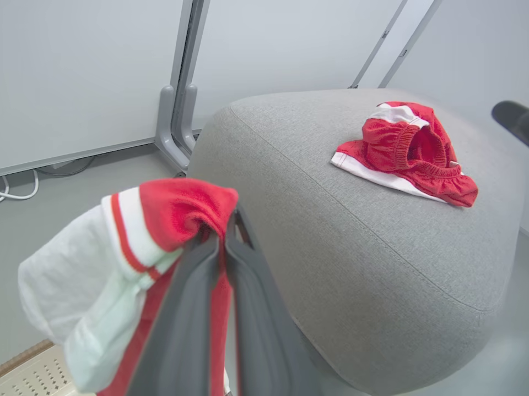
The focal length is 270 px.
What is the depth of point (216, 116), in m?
0.537
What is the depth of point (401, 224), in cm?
35.4
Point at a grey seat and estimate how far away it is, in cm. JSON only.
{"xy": [372, 248], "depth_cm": 34.7}
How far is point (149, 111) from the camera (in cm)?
73.4
